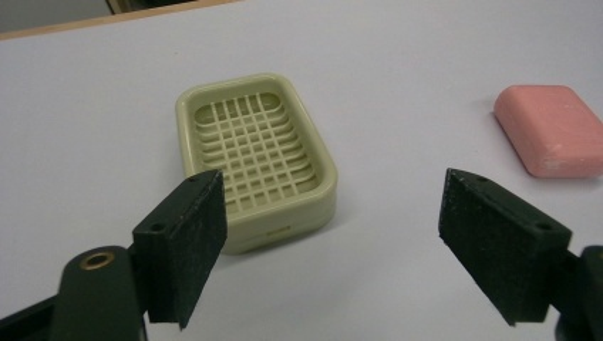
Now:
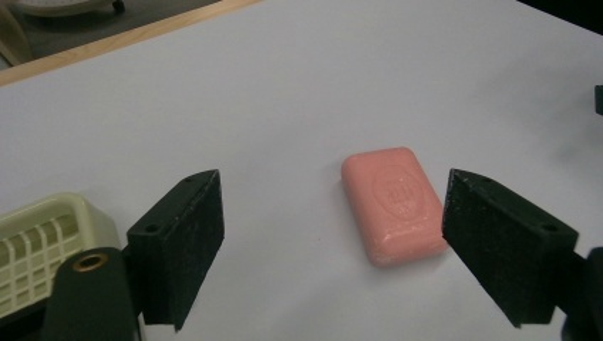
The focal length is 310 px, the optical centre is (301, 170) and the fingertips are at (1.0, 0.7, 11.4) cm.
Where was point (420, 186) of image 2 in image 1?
[584, 113]
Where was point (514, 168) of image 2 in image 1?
out of view
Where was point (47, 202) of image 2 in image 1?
[262, 77]
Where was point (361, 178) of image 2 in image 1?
[525, 101]
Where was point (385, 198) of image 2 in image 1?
[551, 117]
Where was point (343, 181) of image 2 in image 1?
[496, 111]
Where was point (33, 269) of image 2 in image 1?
[234, 127]
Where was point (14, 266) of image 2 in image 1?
[219, 124]
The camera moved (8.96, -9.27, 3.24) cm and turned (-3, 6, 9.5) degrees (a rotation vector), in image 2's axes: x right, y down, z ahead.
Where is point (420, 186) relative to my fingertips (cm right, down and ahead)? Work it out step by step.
Match in image 1: (584, 113)
Lens distortion: small
With the camera's turn undone = (584, 113) rotated by (3, -6, -9.5) degrees = (520, 61)
Disparity in y = 61 − 186 = -125 px
Pixels from centre = 61 − 170 = -109 px
Depth = (focal length × move down − pixels from centre × move ahead) / disparity = (310 × (-9.27) − (-109) × 3.24) / (-125) = (-2873.7 − (-353.16)) / (-125) = -2520.54 / (-125) = 20.2 cm
Right of the camera = (x − centre x) × depth / focal length = (420 − 301) × 20.2 / 310 = 7.8 cm
Down from the camera = (y − centre y) × depth / focal length = (186 − 170) × 20.2 / 310 = 1.0 cm
Offset = (right, down, depth) − fingertips = (7.8, 1.0, 20.2) − (1.0, 0.7, 11.4) = (6.8, 0.3, 8.8) cm
Is that point where the fingertips would close? no
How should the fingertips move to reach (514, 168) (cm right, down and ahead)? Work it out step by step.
Match in image 1: out of view, so can't triangulate
Depth by eye ≈ 24.2 cm
Right of the camera ≈ 16.8 cm
Down from the camera ≈ -0.2 cm
Offset = (right, down, depth) − fingertips = (16.8, -0.2, 24.2) − (1.0, 0.7, 11.4) = (15.8, -0.9, 12.8) cm
Is that point where the fingertips would close? no
